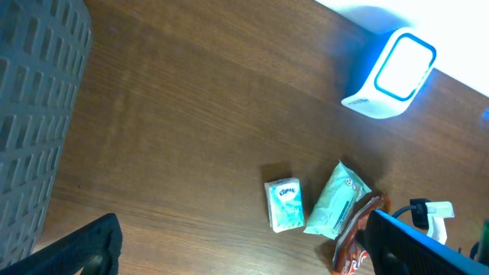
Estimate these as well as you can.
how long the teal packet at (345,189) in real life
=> around 4.7 inches
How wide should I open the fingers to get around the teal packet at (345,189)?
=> around 2.1 inches
